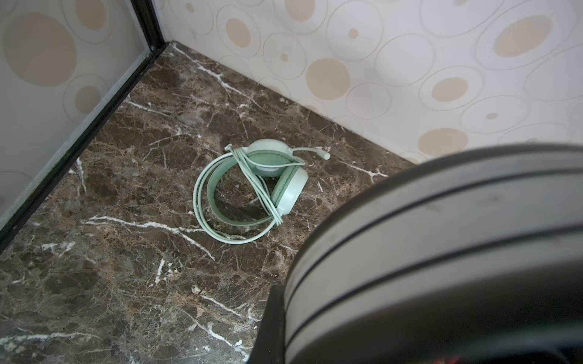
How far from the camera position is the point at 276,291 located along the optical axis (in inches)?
3.44

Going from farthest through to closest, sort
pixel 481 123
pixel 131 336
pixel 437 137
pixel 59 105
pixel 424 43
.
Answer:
pixel 437 137 → pixel 481 123 → pixel 59 105 → pixel 424 43 → pixel 131 336

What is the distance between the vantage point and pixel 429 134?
1.695 feet

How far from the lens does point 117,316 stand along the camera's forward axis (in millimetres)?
336

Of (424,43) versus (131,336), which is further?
(424,43)

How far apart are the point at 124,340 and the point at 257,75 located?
57.2 cm

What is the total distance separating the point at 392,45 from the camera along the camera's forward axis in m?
0.377

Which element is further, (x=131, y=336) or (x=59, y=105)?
(x=59, y=105)

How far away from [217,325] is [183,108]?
42.8 cm

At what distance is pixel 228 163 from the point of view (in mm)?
415

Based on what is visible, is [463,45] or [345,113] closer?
[463,45]

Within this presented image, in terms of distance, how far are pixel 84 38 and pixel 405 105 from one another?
2.188 ft

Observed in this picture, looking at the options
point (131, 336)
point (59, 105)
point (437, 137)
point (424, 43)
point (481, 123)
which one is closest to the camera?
point (131, 336)

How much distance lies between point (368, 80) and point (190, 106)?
16.07 inches

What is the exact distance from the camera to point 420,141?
54.6cm

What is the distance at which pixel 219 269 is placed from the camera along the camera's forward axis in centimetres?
39.5

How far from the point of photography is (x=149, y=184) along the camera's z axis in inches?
15.98

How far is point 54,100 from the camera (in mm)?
374

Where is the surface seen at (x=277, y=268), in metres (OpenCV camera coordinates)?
(-0.024, 0.168, 0.422)

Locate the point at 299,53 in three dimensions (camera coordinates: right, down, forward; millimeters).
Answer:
(23, -266, 450)

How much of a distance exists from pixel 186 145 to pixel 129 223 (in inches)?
7.03

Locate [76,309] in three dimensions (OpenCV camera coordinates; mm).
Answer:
(-341, 191, 326)

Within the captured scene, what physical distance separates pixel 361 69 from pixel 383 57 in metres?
0.046
